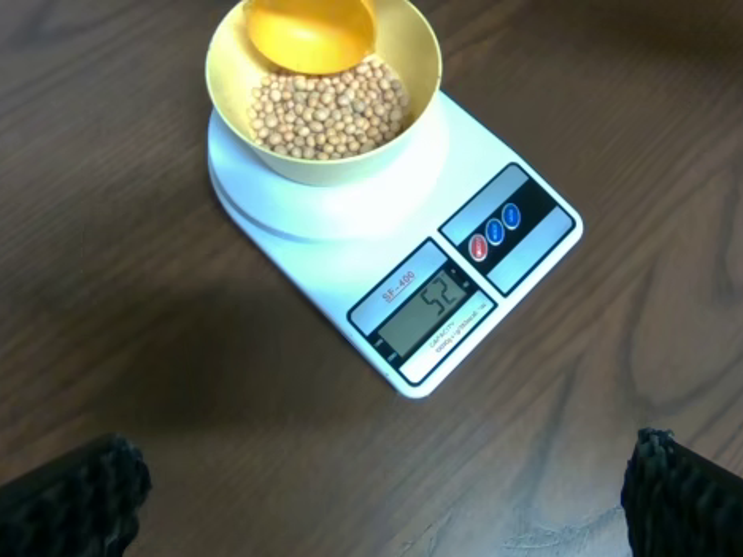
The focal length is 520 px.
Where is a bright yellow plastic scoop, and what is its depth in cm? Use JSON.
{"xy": [313, 34], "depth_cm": 27.9}
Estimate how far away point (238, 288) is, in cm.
30.6
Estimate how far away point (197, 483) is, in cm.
27.0
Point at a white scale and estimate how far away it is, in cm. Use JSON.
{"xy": [415, 248], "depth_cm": 29.4}
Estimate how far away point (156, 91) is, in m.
0.352
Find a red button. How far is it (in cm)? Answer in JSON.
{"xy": [478, 245], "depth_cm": 29.8}
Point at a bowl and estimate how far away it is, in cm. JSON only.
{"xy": [408, 49], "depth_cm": 28.8}
